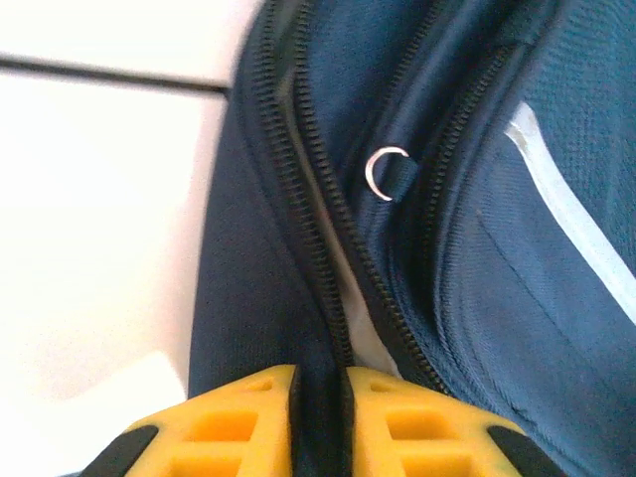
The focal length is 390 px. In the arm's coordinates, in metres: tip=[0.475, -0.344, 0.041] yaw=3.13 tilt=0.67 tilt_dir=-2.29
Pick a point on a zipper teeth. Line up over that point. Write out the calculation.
Zipper teeth: at (304, 217)
Spot straight below the gripper: (322, 383)
Error right in the image ≈ -0.004 m
Error up in the image ≈ 0.040 m
Image right, in the arm's axes = (cos(yaw), sin(yaw)) = (cos(3.13), sin(3.13)) = (-1.000, 0.012)
Image up, in the arm's axes = (-sin(yaw), cos(yaw)) = (-0.012, -1.000)
Move = error right * image right + error up * image up = -0.004 * (-1.000, 0.012) + 0.040 * (-0.012, -1.000) = (0.004, -0.040) m
New position = tip + move = (0.475, -0.344) + (0.004, -0.040) = (0.479, -0.384) m
Distance to move = sqrt(0.004^2 + (-0.040)^2) = 0.040 m
Lined up to begin with (within 0.02 m)? 0.040 >= 0.02, so no
